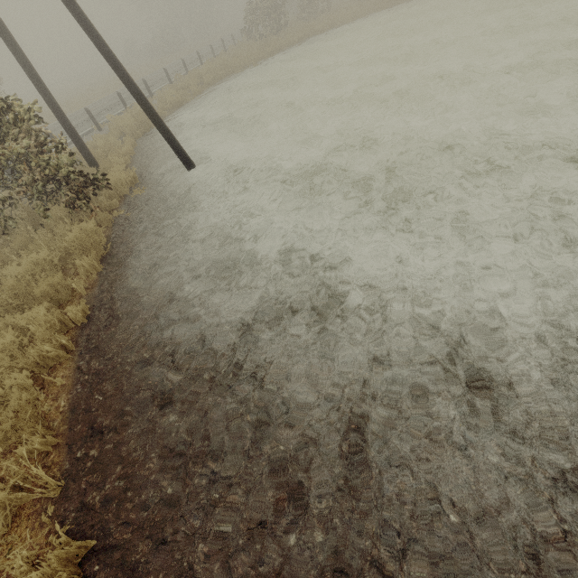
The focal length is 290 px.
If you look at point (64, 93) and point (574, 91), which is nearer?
point (574, 91)

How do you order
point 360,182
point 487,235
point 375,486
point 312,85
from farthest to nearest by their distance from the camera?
point 312,85
point 360,182
point 487,235
point 375,486

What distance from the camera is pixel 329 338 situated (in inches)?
140

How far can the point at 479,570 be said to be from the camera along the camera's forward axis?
199 cm

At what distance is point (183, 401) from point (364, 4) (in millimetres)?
33326

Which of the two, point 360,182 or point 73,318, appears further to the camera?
point 360,182

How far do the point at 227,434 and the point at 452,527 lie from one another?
2056 millimetres

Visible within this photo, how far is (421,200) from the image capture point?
5.16 meters

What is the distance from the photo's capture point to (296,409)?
3027mm

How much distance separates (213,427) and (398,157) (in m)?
6.44

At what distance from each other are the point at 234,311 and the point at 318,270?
1.41 metres

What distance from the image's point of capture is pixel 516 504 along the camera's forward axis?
2178 mm

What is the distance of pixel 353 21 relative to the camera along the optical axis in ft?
73.9

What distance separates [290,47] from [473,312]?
24815 millimetres

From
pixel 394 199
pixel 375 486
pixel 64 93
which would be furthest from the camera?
pixel 64 93

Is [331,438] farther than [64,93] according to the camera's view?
No

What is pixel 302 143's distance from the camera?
8.25 m

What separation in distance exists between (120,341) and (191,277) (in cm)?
145

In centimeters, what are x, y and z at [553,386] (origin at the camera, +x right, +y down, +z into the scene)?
(245, 90, 268)

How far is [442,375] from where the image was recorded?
2.96m

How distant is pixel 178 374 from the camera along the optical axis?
12.0 feet

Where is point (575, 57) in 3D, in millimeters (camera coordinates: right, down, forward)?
(8139, -6575, 8203)

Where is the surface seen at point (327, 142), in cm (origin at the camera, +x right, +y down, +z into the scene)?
(105, -402, 792)
